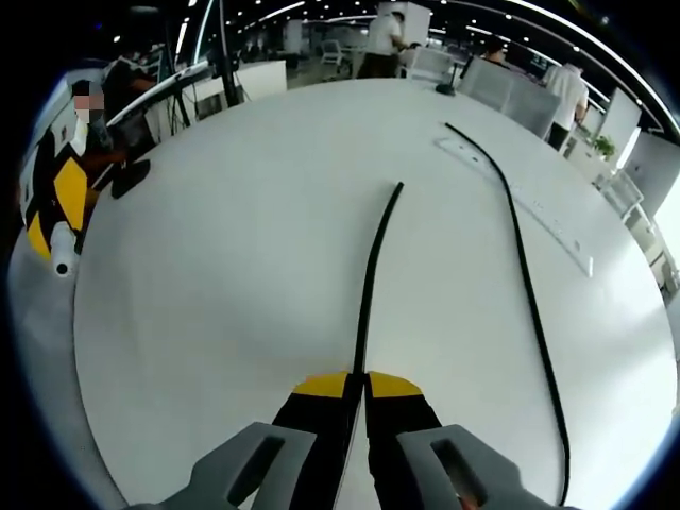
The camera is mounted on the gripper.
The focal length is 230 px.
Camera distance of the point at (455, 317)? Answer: The camera is 14.4 centimeters from the point at (455, 317).
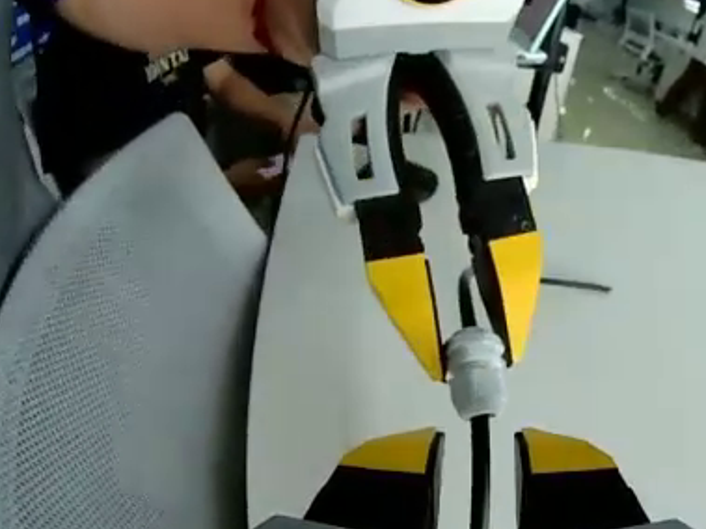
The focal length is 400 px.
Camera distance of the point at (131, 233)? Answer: The camera is 26.0 centimeters from the point at (131, 233).
